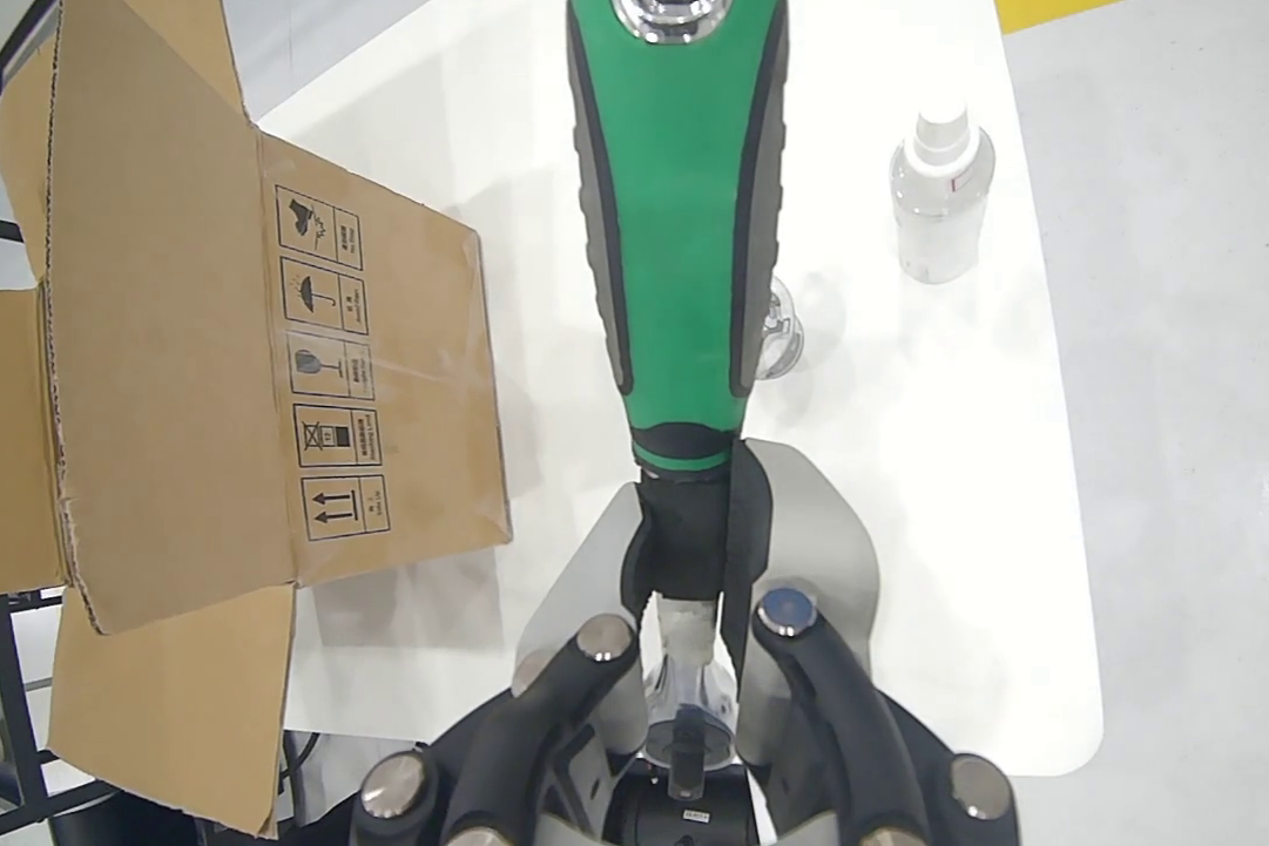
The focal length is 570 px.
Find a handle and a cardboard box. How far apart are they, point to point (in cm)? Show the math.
Handle: at (675, 70), depth ≈ 6.7 cm
Cardboard box: at (237, 393), depth ≈ 25.6 cm
Gap across the image ≈ 21.3 cm
Depth gap = 25.6 - 6.7 = 18.9 cm
Straight-line distance = sqrt(gap across the image^2 + depth gap^2) = sqrt(21.3^2 + 18.9^2) = 28.5 cm
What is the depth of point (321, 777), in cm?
148.3
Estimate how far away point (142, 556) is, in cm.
20.3
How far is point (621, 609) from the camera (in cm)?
9.2
